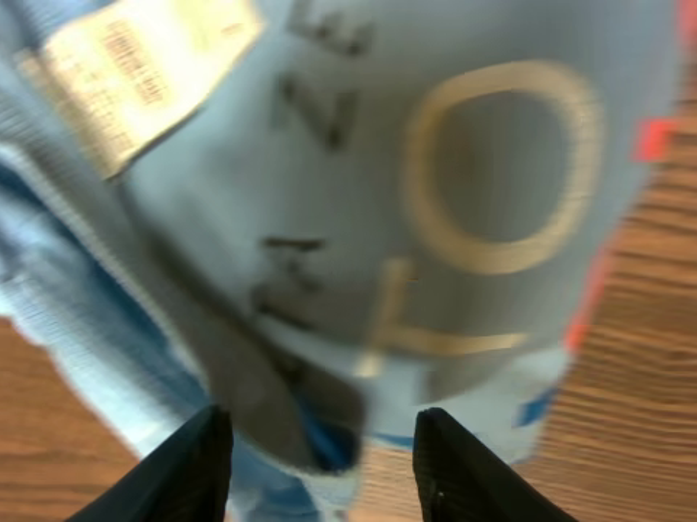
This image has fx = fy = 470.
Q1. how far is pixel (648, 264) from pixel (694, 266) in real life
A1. 1.3 centimeters

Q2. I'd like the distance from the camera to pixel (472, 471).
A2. 6.6 centimeters

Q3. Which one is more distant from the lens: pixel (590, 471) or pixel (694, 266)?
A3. pixel (590, 471)

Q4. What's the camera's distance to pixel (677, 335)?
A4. 15.7 centimeters

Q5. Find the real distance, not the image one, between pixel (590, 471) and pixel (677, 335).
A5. 6.0 centimeters

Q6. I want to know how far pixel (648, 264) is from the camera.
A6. 15.1 centimeters

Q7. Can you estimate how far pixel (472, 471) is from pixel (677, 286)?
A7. 12.3 centimeters

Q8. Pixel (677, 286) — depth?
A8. 15.2 centimeters

